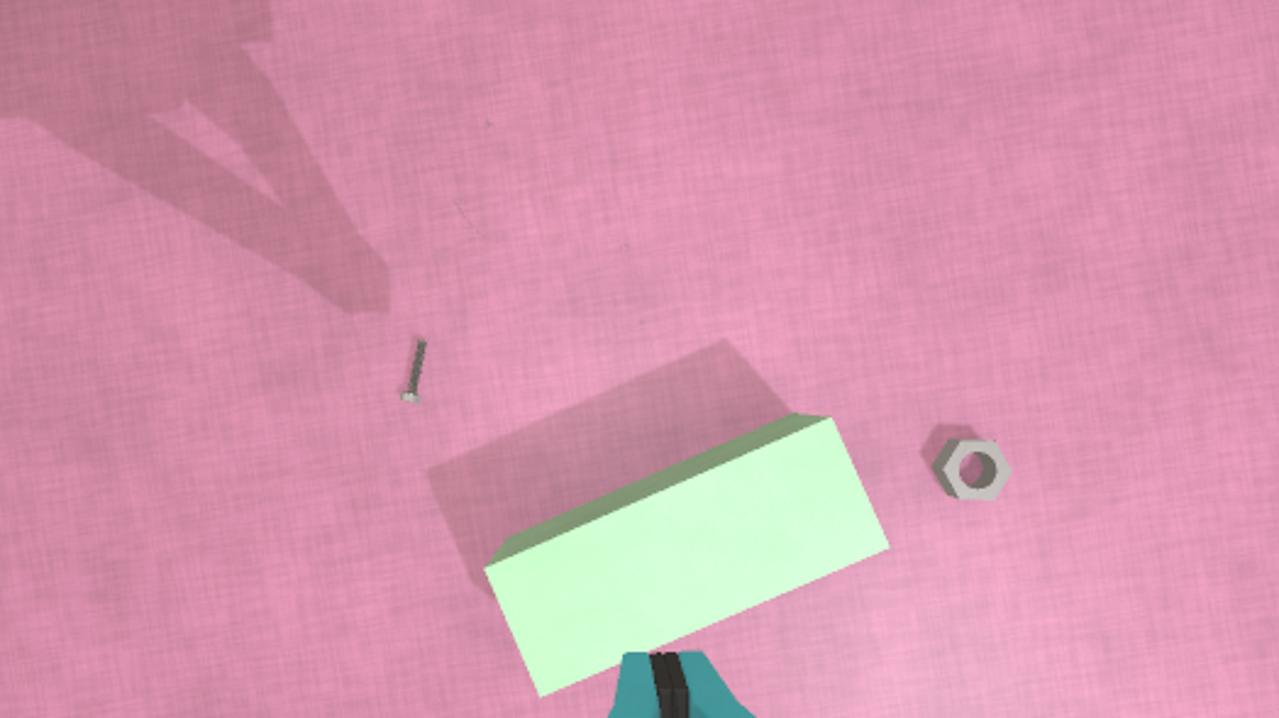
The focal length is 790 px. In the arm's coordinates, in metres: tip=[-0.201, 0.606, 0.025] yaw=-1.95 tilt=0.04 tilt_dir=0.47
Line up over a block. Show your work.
Block: at (684, 548)
Going straight down, the gripper lands at: (642, 558)
Gap right in the image ≈ 0.012 m
Gap up in the image ≈ 0.003 m
Image right, in the arm's axes = (cos(yaw), sin(yaw)) = (cos(-1.95), sin(-1.95)) = (-0.370, -0.929)
Image up, in the arm's axes = (-sin(yaw), cos(yaw)) = (0.929, -0.370)
Move = gap right · image right + gap up · image up = 0.012 · (-0.370, -0.929) + 0.003 · (0.929, -0.370) = (-0.002, -0.012) m
Goal = tip + move = (-0.201, 0.606) + (-0.002, -0.012) = (-0.203, 0.594) m
Distance to move = √((-0.002)² + (-0.012)²) = 0.012 m
Already lined up (within 0.02 m)? 0.012 < 0.02, so yes
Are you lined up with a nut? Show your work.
Nut: at (989, 470)
Going straight down, the gripper lands at: (642, 558)
Gap right in the image ≈ 0.117 m
Gap up in the image ≈ 0.017 m
Image right, in the arm's axes = (cos(yaw), sin(yaw)) = (cos(-1.95), sin(-1.95)) = (-0.370, -0.929)
Image up, in the arm's axes = (-sin(yaw), cos(yaw)) = (0.929, -0.370)
Move = gap right · image right + gap up · image up = 0.117 · (-0.370, -0.929) + 0.017 · (0.929, -0.370) = (-0.027, -0.115) m
Goal = tip + move = (-0.201, 0.606) + (-0.027, -0.115) = (-0.228, 0.491) m
Distance to move = √((-0.027)² + (-0.115)²) = 0.118 m
Lined up (within 0.02 m)? 0.118 ≥ 0.02, so no
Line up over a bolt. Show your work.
Bolt: at (416, 374)
Going straight down, the gripper lands at: (642, 558)
Gap right in the image ≈ -0.075 m
Gap up in the image ≈ 0.056 m
Image right, in the arm's axes = (cos(yaw), sin(yaw)) = (cos(-1.95), sin(-1.95)) = (-0.370, -0.929)
Image up, in the arm's axes = (-sin(yaw), cos(yaw)) = (0.929, -0.370)
Move = gap right · image right + gap up · image up = -0.075 · (-0.370, -0.929) + 0.056 · (0.929, -0.370) = (0.080, 0.049) m
Goal = tip + move = (-0.201, 0.606) + (0.080, 0.049) = (-0.121, 0.655) m
Distance to move = √(0.080² + 0.049²) = 0.094 m
Already lined up (within 0.02 m)? 0.094 ≥ 0.02, so no
